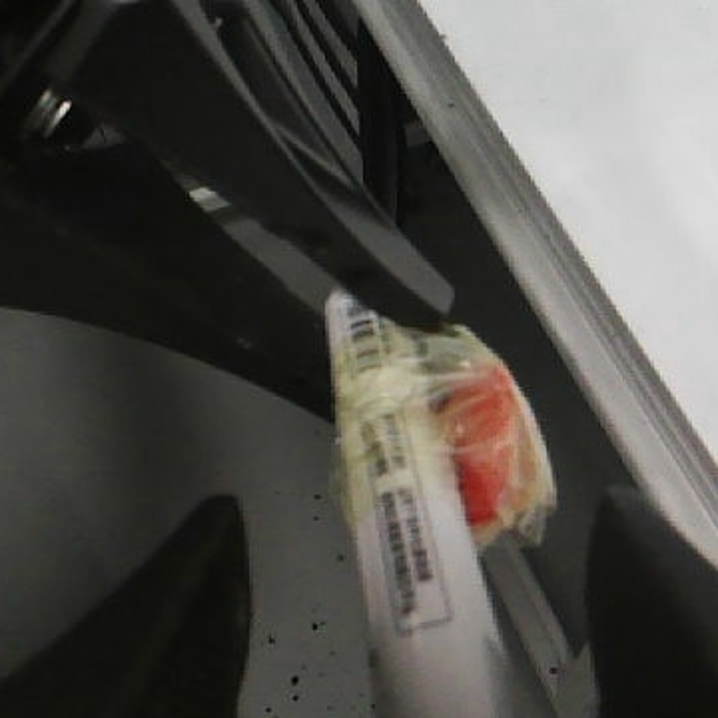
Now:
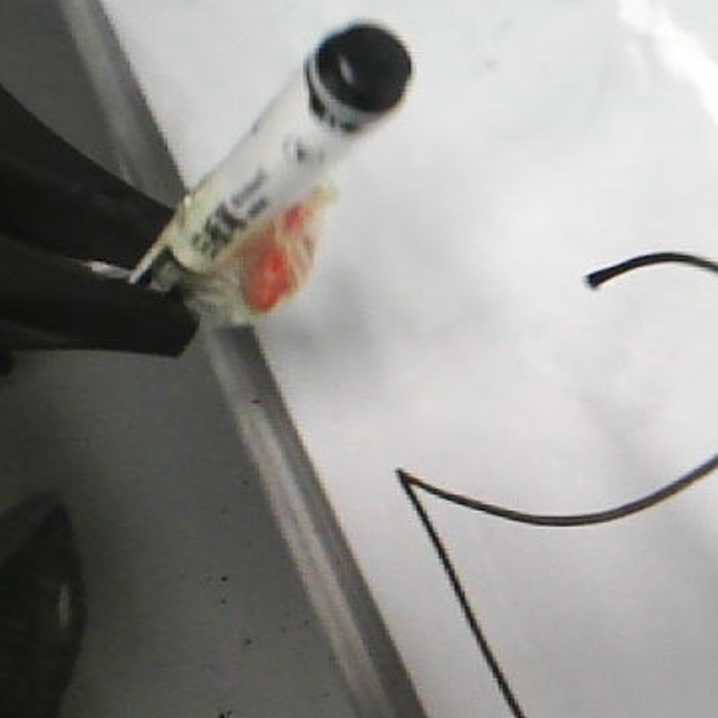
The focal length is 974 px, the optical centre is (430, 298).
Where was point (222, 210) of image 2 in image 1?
moved
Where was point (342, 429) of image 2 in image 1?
[541, 109]
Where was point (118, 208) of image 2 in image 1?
moved
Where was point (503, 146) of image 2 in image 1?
out of view
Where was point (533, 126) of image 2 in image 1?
out of view
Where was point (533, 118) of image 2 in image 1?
out of view
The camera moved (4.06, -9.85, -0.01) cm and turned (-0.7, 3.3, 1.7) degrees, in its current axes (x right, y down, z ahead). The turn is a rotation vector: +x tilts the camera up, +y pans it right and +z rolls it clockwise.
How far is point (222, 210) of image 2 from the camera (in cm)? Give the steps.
In image 1: it moved, so can't triangulate
Estimated depth: about 17.8 cm
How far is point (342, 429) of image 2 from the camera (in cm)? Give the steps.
In image 1: (541, 109)
Lens distortion: small
Corrected for the turn = (541, 109) rotated by (0.7, -3.3, -1.7) degrees = (479, 95)
Disparity in y = 95 - 429 = -334 px
Pixels from centre = 95 - 298 = -203 px
Depth = (focal length * move down - pixels from centre * move ahead) / disparity = (974 * (-9.85) - (-203) * (-0.01)) / (-334) = (-9593.9 - 2.03) / (-334) = -9595.93 / (-334) = 28.7 cm
